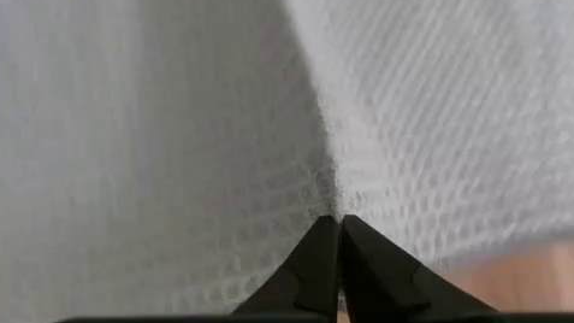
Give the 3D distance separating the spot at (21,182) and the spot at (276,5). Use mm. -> 121 mm
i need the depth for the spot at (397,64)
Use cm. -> 16.1 cm
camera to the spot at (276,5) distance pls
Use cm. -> 15.9 cm
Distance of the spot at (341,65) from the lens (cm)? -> 15.9 cm
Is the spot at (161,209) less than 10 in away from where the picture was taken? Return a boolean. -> true
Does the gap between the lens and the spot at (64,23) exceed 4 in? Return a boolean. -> true
